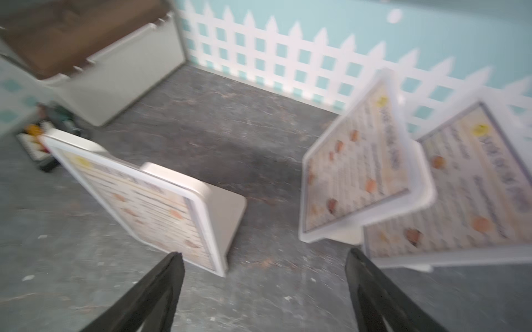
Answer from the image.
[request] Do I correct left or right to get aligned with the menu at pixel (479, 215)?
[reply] right
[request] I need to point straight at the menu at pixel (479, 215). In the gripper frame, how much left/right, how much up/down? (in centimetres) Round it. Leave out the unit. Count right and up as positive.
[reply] 22, -4
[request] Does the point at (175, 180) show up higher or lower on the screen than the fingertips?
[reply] higher
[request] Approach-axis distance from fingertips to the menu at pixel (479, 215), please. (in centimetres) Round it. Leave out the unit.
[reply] 8
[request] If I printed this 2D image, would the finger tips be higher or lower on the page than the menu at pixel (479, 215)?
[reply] lower
